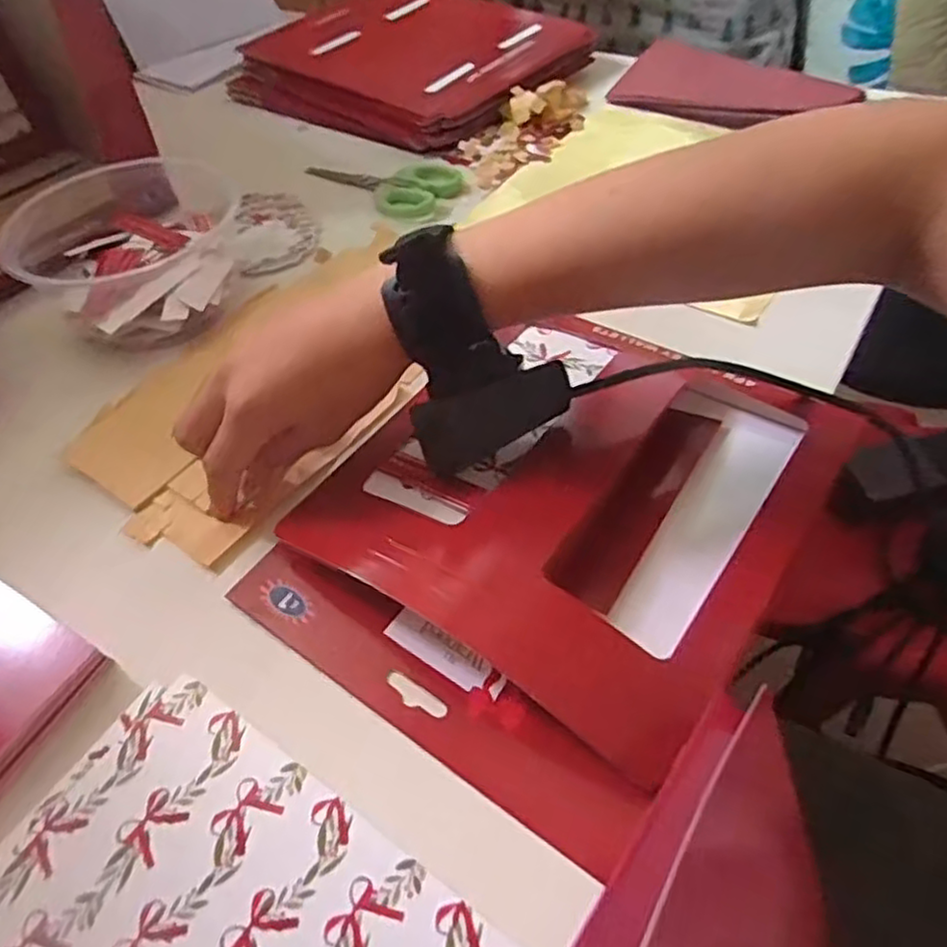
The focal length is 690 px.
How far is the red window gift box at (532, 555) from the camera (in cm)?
32.0
